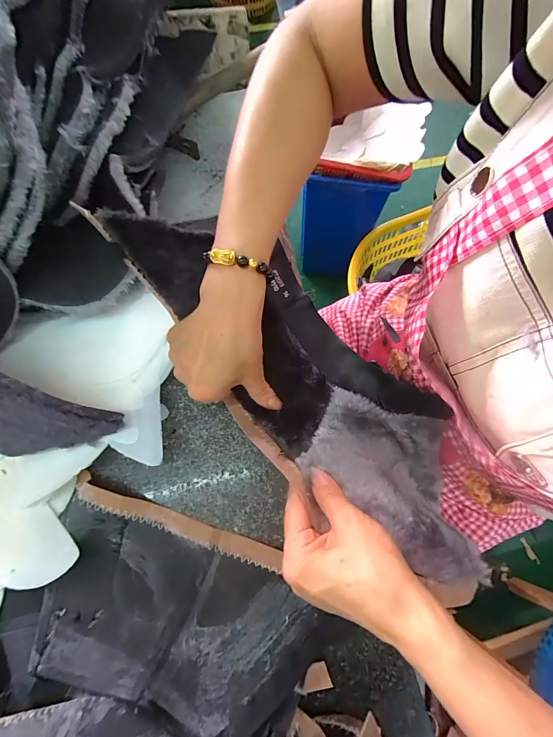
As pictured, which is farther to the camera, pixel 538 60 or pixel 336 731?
pixel 336 731

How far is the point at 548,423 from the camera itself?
6.81 inches

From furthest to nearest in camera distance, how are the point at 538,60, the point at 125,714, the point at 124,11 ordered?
the point at 124,11 > the point at 125,714 > the point at 538,60

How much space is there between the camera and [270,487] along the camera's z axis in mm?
301

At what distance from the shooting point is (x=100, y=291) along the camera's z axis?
0.38 metres

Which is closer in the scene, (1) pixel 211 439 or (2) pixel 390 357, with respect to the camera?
(1) pixel 211 439

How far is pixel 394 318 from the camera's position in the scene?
1.325 ft

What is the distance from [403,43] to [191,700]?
0.45 m

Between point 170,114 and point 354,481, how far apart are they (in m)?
0.48

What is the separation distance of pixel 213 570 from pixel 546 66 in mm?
395

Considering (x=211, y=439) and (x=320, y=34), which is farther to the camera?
(x=211, y=439)

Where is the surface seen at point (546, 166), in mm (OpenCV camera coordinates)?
(132, -99, 151)

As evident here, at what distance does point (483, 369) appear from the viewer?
205 mm

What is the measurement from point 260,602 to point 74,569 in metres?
0.15

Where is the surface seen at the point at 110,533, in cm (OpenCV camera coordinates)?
(-14.3, 14.4, 28.2)

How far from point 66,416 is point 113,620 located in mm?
162

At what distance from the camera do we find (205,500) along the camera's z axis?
0.30 m

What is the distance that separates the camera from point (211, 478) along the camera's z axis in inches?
12.00

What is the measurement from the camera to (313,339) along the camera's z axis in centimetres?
32.6

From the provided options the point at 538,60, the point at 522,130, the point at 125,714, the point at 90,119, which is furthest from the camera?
the point at 90,119

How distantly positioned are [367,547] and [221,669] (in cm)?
15.0

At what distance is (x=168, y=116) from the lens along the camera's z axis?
402mm

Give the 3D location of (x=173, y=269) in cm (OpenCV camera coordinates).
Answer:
(-8.7, -8.4, 27.4)
